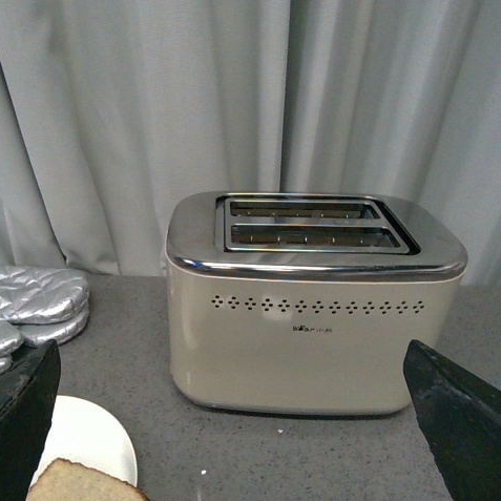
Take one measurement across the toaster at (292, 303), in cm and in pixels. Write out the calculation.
Physical span ≈ 22.6 cm
Opposite edges: (168, 302), (449, 306)
Apparent span = √((449 − 168)² + (306 − 302)²) = 281 px
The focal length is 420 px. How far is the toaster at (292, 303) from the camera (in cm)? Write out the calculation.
Distance = focal length × physical span / apparent span = 420 × 22.6 / 281 = 33.8 cm
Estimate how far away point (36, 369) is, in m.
0.09
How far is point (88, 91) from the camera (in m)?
0.52
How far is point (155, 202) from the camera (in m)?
0.56
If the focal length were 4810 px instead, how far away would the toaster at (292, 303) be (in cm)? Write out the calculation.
Distance = focal length × physical span / apparent span = 4810 × 22.6 / 281 = 386.9 cm
